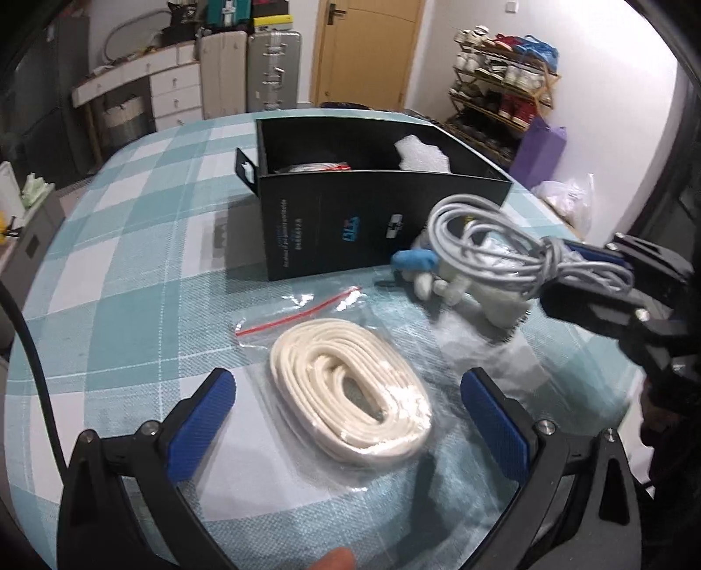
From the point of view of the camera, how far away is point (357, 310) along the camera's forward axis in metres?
0.163

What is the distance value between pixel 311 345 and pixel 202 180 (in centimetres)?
23.8

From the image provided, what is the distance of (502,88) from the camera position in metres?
1.059

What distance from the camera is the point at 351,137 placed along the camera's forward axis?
21.8 centimetres

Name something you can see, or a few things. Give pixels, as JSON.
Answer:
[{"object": "bagged cream cord", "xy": [351, 395]}]

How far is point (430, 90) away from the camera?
5.996 feet

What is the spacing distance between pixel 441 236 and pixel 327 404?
85 millimetres

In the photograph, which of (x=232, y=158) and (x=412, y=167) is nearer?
(x=412, y=167)

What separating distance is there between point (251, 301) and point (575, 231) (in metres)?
1.403

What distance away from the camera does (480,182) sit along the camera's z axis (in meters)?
0.154

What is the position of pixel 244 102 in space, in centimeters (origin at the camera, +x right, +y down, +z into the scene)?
(-69.0, -125.1, 136.3)

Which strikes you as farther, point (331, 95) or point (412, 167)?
point (331, 95)

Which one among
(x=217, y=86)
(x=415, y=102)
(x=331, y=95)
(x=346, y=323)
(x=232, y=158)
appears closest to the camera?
(x=346, y=323)

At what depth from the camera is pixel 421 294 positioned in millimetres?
167

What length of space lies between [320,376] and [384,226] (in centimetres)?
9.7

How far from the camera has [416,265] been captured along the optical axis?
0.531ft

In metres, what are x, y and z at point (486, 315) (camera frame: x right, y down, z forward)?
(0.091, 0.015, 0.161)

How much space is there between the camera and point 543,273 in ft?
0.295
